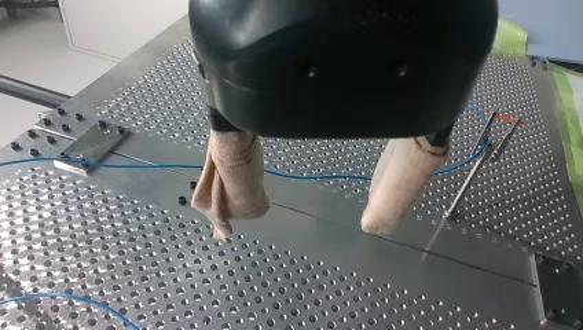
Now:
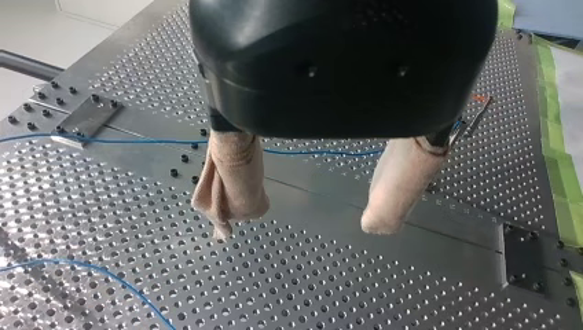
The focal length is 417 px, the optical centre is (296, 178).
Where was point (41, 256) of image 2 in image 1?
[37, 290]
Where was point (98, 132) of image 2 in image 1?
[103, 158]
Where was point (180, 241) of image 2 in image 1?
[188, 273]
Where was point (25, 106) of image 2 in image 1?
[29, 132]
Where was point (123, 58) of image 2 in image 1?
[131, 85]
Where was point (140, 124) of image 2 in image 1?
[148, 150]
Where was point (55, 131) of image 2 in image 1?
[59, 157]
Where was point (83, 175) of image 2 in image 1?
[86, 203]
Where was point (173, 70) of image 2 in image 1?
[183, 97]
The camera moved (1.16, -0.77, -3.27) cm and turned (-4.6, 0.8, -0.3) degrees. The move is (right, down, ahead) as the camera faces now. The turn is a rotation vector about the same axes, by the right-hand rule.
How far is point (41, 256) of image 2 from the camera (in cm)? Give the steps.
Match in image 1: (37, 290)
Lens distortion: small
Corrected for the turn = (37, 290) rotated by (4.6, -0.8, 0.3) degrees = (33, 254)
Disparity in x = 33 − 41 = -8 px, too small to triangulate
Estimated depth ≈ 45.6 cm
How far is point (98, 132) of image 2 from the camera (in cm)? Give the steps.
Match in image 1: (103, 158)
Lens distortion: small
Corrected for the turn = (103, 158) rotated by (4.6, -0.8, 0.3) degrees = (95, 123)
Disparity in y = 123 − 132 = -9 px, too small to triangulate
Estimated depth ≈ 58.7 cm
